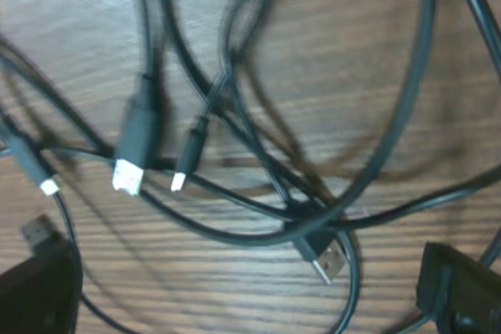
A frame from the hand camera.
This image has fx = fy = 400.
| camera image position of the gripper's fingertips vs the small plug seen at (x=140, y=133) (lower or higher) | Lower. |
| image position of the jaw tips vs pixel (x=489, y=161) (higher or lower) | Lower. |
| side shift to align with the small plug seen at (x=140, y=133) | Left: 0.044 meters. |
